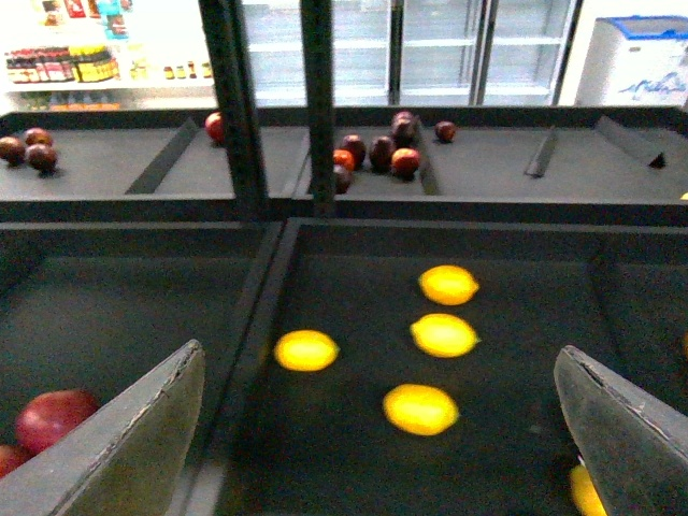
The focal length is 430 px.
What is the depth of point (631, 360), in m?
0.595
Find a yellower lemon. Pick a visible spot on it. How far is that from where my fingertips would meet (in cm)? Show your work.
Where the fingertips would meet: at (378, 359), depth ≈ 10.0 cm
Yellower lemon: at (304, 349), depth ≈ 60.2 cm
Forward = object depth - fingertip depth = 60.2 - 10.0 = 50.2 cm
Right of the fingertips ≈ -6.4 cm
Down from the fingertips ≈ 9.9 cm
Straight-line distance = √(forward² + right² + down²) = √(50.2² + (-6.4)² + 9.9²) = 51.6 cm
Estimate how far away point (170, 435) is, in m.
0.083
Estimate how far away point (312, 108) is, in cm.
75.8
